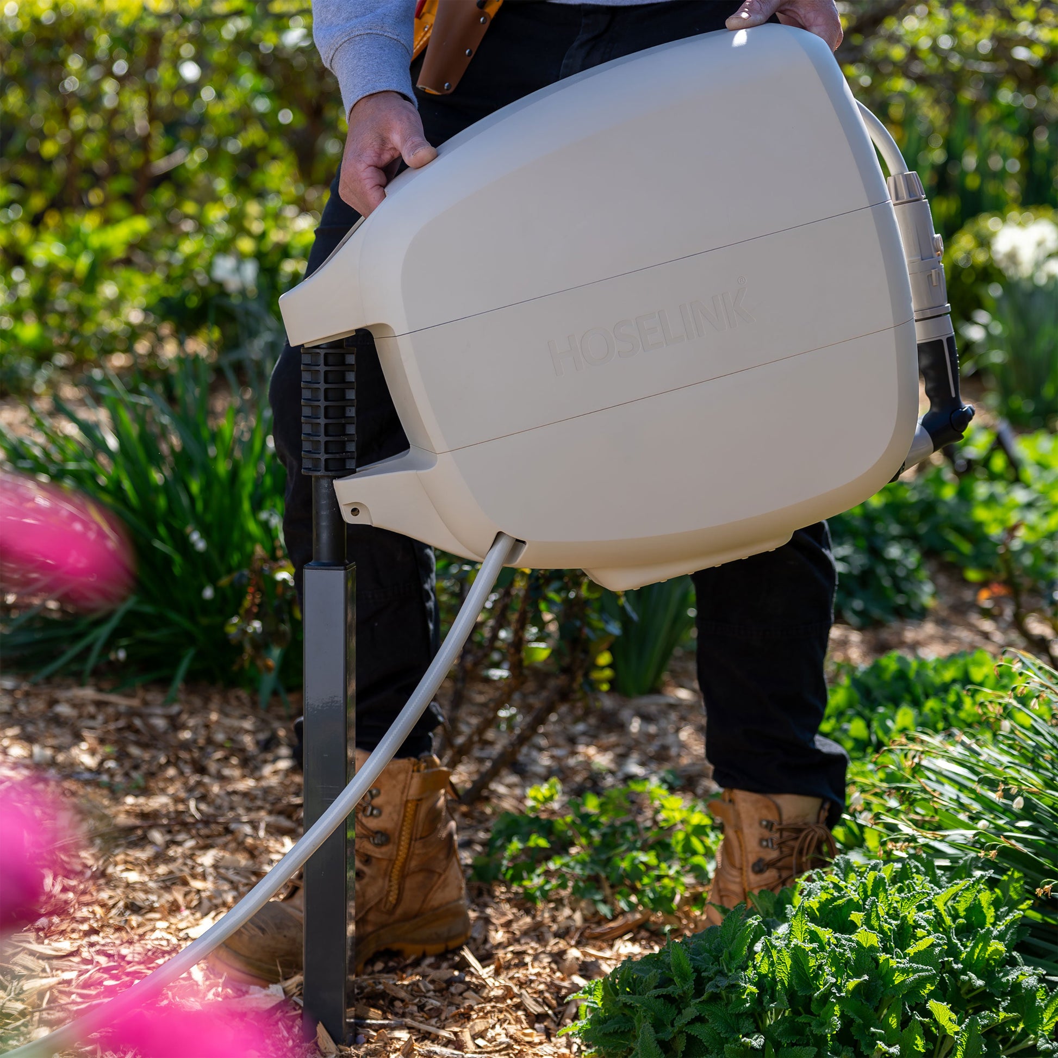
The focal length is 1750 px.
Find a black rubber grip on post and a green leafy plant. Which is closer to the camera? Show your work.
Black rubber grip on post: at (329, 409), depth ≈ 144.9 cm
Green leafy plant: at (605, 848), depth ≈ 192.2 cm
Comparison: 144.9 < 192.2
Closer: black rubber grip on post
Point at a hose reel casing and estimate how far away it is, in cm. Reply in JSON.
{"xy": [635, 316], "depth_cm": 138.2}
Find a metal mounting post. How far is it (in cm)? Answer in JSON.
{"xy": [328, 677], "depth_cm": 148.0}
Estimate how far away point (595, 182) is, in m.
1.380
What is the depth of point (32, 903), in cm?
176.6
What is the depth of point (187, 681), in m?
2.432
